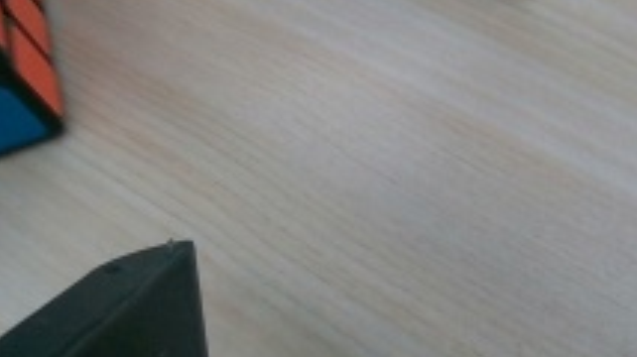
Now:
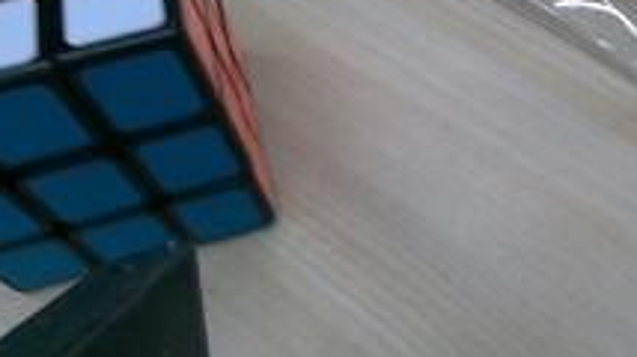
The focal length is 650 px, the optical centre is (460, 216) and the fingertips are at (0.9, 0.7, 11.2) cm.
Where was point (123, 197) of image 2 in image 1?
out of view
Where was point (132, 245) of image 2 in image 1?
out of view
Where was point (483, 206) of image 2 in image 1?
[290, 95]
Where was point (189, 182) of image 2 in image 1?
out of view
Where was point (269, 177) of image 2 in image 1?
[57, 87]
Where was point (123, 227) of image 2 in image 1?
out of view
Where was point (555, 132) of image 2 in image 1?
[368, 16]
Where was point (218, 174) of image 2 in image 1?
out of view
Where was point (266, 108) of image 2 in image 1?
[62, 23]
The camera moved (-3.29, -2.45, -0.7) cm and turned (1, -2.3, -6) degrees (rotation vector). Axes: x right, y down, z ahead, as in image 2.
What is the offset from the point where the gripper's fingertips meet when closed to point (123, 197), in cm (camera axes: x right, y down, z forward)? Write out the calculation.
Match in image 1: out of view, so can't triangulate
Depth ≈ 11.9 cm
Right of the camera = (x - centre x) × depth / focal length = (123 - 460) × 11.9 / 650 = -6.2 cm
Down from the camera = (y - centre y) × depth / focal length = (197 - 216) × 11.9 / 650 = -0.3 cm
From the fingertips = (right, down, depth) - fingertips = (-6.2, -0.3, 11.9) - (0.9, 0.7, 11.2) = (-7.1, -1.0, 0.7) cm
Would closing now pinch that exact spot? no
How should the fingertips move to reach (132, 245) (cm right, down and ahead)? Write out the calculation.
Match in image 1: out of view, so can't triangulate
Depth ≈ 13.0 cm
Right of the camera = (x - centre x) × depth / focal length = (132 - 460) × 13.0 / 650 = -6.6 cm
Down from the camera = (y - centre y) × depth / focal length = (245 - 216) × 13.0 / 650 = 0.6 cm
From the fingertips = (right, down, depth) - fingertips = (-6.6, 0.6, 13.0) - (0.9, 0.7, 11.2) = (-7.5, -0.1, 1.8) cm
Would closing now pinch that exact spot? no
